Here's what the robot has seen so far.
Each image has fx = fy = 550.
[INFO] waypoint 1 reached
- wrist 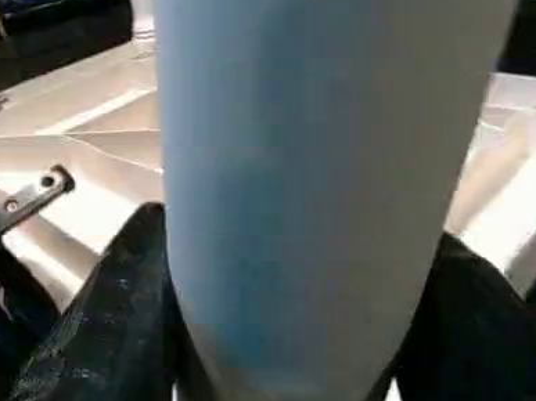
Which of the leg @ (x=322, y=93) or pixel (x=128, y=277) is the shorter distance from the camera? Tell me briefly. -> The leg @ (x=322, y=93) is in front.
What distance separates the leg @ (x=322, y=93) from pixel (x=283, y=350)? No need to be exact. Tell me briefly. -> Straight line: 0.03 m.
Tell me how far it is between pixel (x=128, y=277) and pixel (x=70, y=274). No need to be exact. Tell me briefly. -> It's about 0.30 m.
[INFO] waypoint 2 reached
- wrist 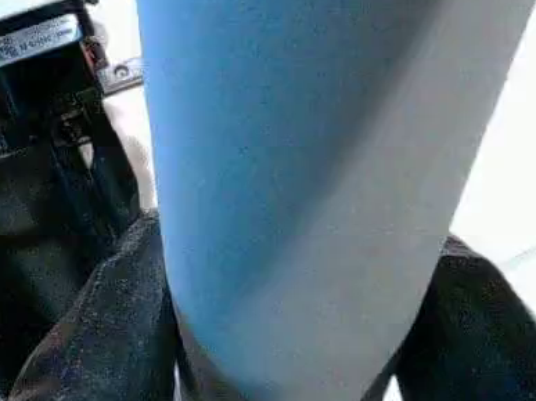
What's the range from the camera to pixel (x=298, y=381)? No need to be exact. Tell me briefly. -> Its depth is about 0.08 m.
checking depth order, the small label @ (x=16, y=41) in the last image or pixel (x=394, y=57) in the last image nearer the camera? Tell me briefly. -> Pixel (x=394, y=57) in the last image, it seems.
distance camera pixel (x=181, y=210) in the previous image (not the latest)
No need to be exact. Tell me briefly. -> Roughly 0.06 m from the viewpoint.
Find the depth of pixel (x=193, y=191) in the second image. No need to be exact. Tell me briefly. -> 0.06 m.
